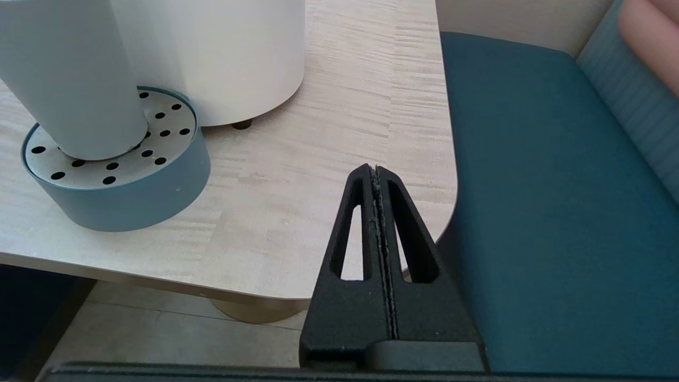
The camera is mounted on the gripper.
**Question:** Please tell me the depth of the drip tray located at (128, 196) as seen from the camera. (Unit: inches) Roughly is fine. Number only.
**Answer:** 9

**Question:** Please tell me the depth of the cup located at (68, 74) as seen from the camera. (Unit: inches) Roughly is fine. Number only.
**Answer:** 8

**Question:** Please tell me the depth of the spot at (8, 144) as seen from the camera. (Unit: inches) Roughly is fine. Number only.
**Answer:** 12

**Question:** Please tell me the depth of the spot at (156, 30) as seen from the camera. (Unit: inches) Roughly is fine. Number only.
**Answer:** 10

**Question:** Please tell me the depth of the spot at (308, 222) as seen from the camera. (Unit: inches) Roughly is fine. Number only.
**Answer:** 11

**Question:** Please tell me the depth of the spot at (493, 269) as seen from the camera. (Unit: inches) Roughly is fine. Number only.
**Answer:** 24

